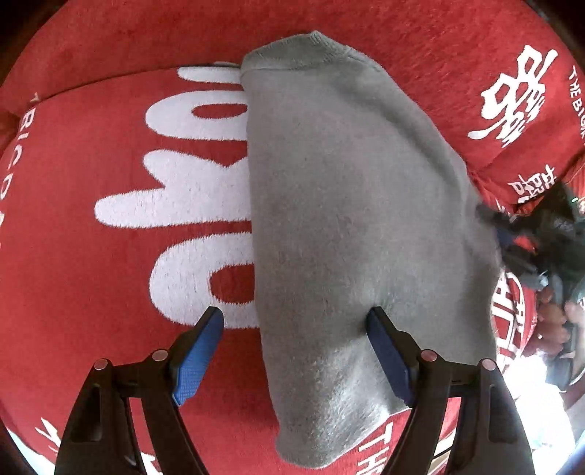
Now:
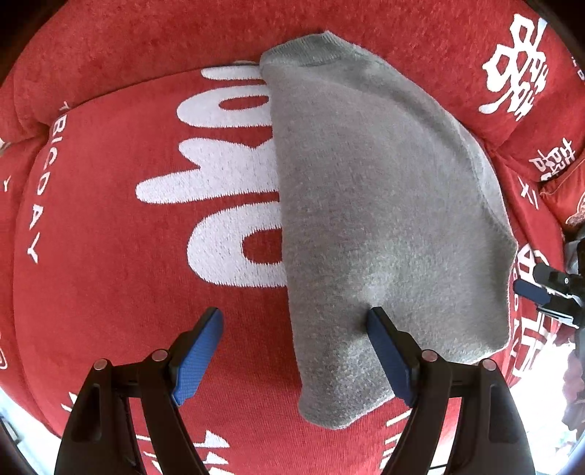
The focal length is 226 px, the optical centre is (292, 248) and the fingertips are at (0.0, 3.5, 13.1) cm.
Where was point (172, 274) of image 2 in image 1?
[133, 310]
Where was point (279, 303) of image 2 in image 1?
[249, 345]
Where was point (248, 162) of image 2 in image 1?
[218, 183]
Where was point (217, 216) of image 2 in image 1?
[182, 247]
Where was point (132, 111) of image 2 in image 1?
[99, 112]
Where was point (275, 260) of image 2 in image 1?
[245, 300]
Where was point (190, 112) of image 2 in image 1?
[159, 117]
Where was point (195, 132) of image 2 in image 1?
[162, 142]
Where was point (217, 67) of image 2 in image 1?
[195, 67]
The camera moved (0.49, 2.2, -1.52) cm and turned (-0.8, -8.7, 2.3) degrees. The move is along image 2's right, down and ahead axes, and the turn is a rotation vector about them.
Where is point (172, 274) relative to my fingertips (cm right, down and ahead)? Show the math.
Match in image 1: (133, 310)
Lens distortion: too large to triangulate
Depth by eye ≈ 14.1 cm
Right of the camera ≈ -8.3 cm
Down from the camera ≈ 1.8 cm
Offset = (right, down, depth) − fingertips = (-8.3, 1.8, 14.1) − (0.0, 3.5, 13.1) = (-8.3, -1.7, 1.0) cm
If I closed now, would that point be between the fingertips? no
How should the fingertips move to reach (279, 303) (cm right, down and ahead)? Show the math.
Match in image 1: (249, 345)
Lens distortion: too large to triangulate
Depth by eye ≈ 14.2 cm
Right of the camera = (x − centre x) × depth ÷ focal length = (279 − 292) × 14.2 ÷ 226 = -0.8 cm
Down from the camera = (y − centre y) × depth ÷ focal length = (303 − 248) × 14.2 ÷ 226 = 3.5 cm
Offset = (right, down, depth) − fingertips = (-0.8, 3.5, 14.2) − (0.0, 3.5, 13.1) = (-0.8, 0.0, 1.1) cm
If I closed now, would that point be between the fingertips? maybe
